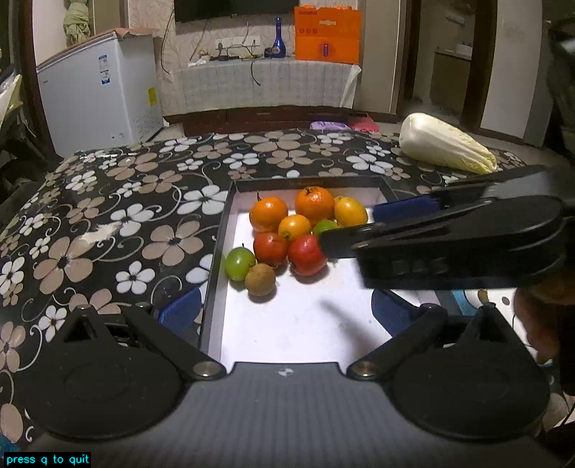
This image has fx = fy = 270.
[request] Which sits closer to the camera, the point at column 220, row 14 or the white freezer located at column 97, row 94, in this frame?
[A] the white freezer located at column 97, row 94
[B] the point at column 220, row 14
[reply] [A]
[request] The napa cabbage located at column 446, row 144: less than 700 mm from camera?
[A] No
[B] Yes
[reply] [B]
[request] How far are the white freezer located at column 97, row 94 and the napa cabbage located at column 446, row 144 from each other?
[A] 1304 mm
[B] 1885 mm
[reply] [B]
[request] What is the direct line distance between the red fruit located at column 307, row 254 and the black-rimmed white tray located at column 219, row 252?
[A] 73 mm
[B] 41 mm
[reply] [A]
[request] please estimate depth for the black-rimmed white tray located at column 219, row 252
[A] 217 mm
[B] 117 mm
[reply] [A]
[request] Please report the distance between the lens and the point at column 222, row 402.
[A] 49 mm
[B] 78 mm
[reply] [A]
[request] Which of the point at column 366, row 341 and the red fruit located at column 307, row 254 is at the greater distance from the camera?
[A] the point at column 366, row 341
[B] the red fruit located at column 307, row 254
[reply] [B]
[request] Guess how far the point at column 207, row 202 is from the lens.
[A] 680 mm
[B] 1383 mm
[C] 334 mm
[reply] [C]
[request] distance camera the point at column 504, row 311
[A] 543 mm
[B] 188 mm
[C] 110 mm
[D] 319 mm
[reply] [B]
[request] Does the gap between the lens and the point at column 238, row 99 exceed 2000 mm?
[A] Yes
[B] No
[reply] [B]
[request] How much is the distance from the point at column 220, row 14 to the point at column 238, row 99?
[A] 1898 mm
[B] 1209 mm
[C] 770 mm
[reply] [C]
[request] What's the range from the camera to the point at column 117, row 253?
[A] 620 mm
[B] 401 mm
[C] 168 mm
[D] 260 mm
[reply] [D]
